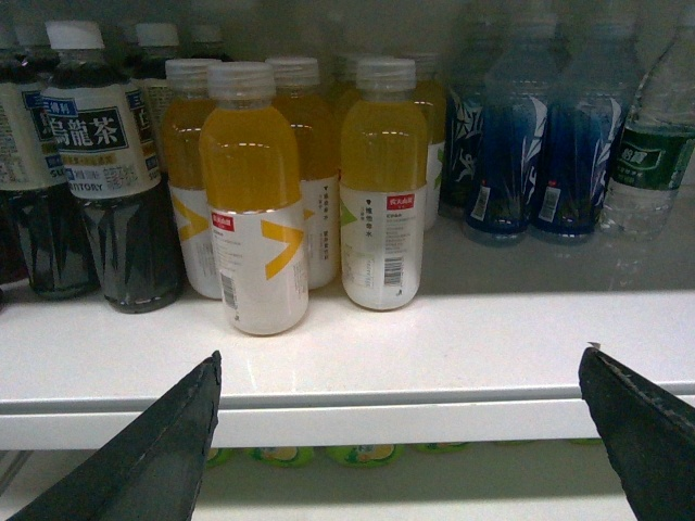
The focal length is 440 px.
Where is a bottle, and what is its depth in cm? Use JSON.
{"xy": [384, 130], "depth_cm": 29.3}
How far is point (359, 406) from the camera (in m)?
0.287
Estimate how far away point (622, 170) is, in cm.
43.4
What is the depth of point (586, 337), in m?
0.334
